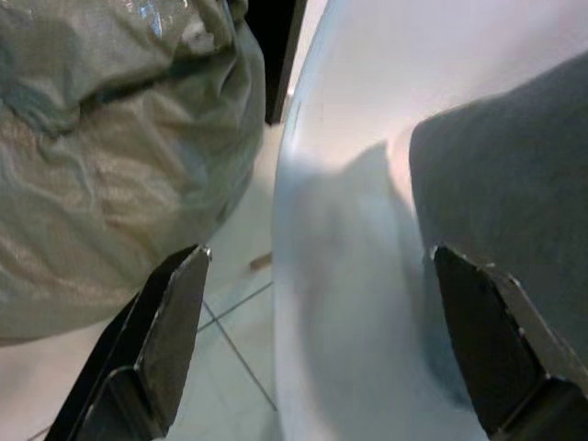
distant one of the spot at pixel (186, 137), the spot at pixel (293, 254): The spot at pixel (186, 137)
measured depth of the spot at pixel (281, 182): 13.9 inches
est. distance the spot at pixel (518, 405) to the spot at pixel (105, 378): 3.0 inches
depth to the spot at pixel (116, 256): 20.7 inches
depth at the spot at pixel (492, 360): 3.1 inches
the spot at pixel (518, 405) observed depth: 2.8 inches
camera-to-spot at pixel (105, 378) distance: 2.5 inches
